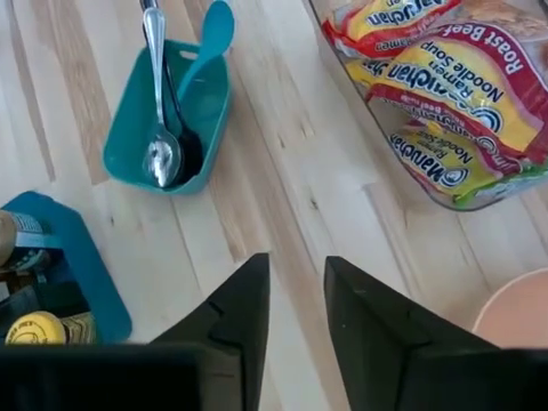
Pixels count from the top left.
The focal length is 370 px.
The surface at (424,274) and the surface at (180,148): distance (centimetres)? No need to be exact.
The actual distance between the surface at (424,274) and the surface at (180,148) is close to 28 cm.
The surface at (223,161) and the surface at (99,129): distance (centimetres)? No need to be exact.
The actual distance between the surface at (223,161) and the surface at (99,129) is close to 16 cm.
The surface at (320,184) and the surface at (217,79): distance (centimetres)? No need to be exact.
The actual distance between the surface at (320,184) and the surface at (217,79) is close to 16 cm.
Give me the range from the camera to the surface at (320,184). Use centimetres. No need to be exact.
The distance from the camera to the surface at (320,184) is 39 cm.
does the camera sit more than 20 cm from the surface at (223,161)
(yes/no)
Yes.
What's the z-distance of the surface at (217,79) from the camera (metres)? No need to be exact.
The distance between the lens and the surface at (217,79) is 0.40 m.
